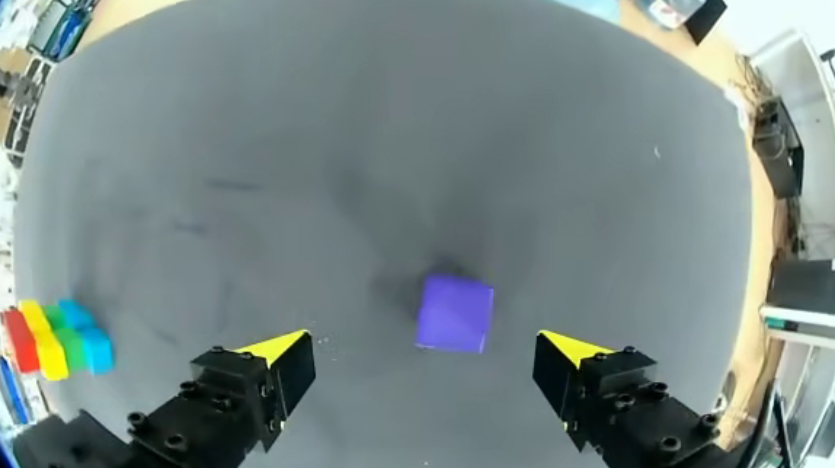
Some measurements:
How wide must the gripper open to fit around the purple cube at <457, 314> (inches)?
Probably around 1.2 inches.
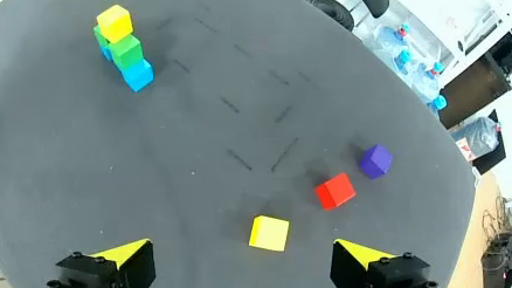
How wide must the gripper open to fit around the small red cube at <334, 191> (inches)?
Probably around 1.7 inches.
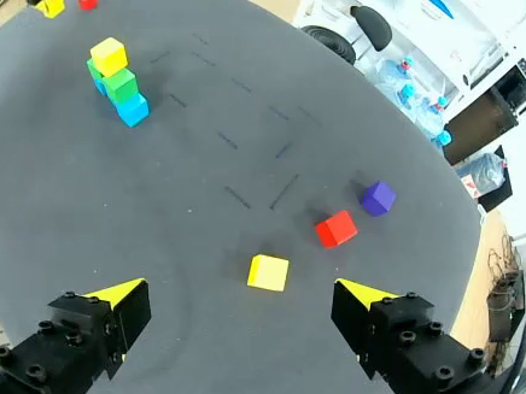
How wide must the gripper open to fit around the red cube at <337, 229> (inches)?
Probably around 1.6 inches.
